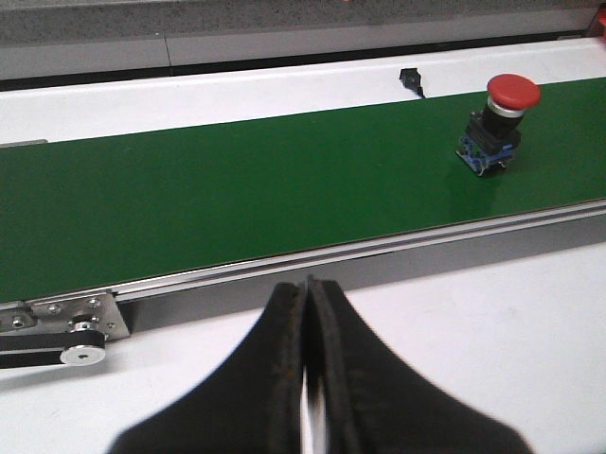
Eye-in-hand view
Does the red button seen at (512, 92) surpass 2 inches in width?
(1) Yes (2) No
(2)
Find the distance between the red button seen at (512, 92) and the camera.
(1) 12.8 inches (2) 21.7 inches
(1)
